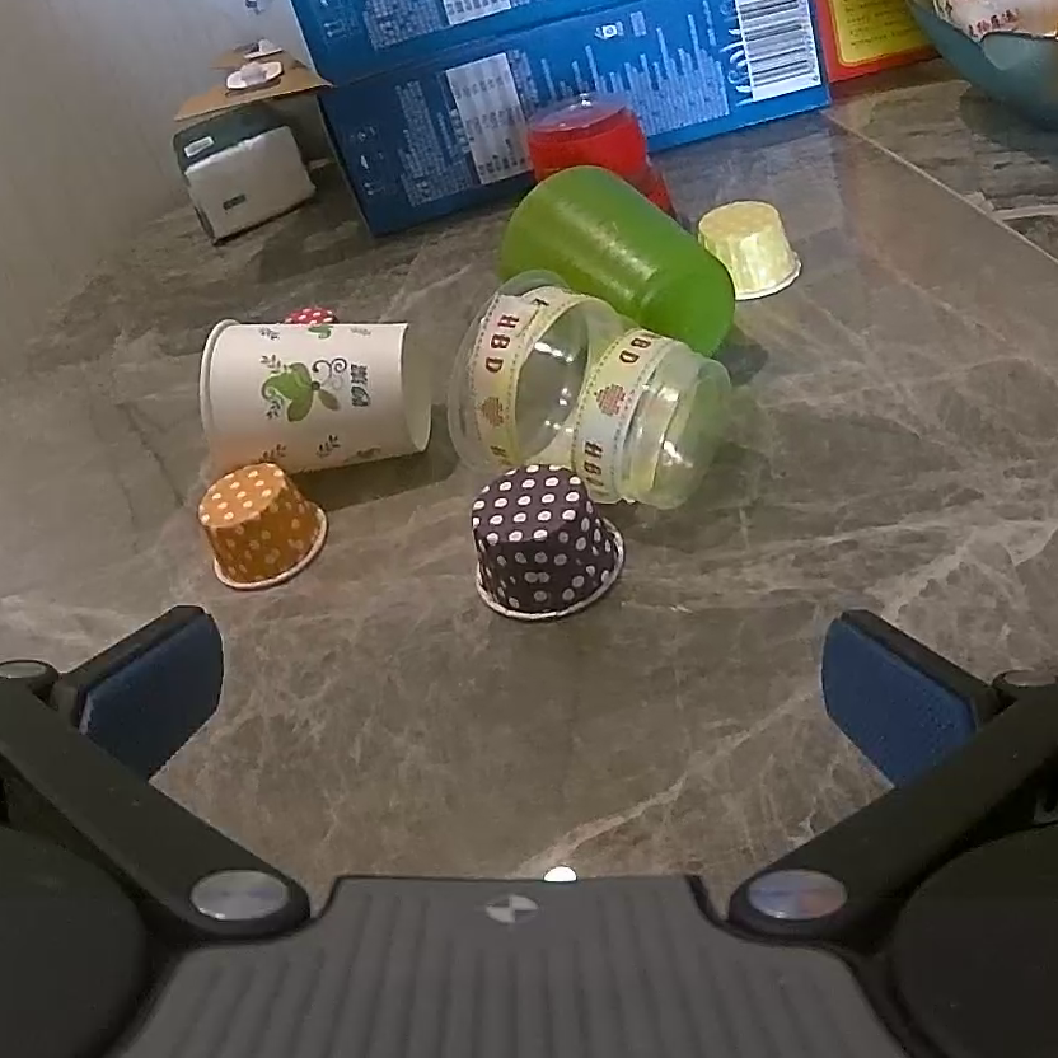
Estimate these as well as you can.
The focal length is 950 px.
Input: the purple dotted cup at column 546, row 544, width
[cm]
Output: About 5 centimetres
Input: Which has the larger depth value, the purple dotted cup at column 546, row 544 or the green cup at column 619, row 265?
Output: The green cup
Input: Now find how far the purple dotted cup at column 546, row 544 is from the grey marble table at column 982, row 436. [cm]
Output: About 16 centimetres
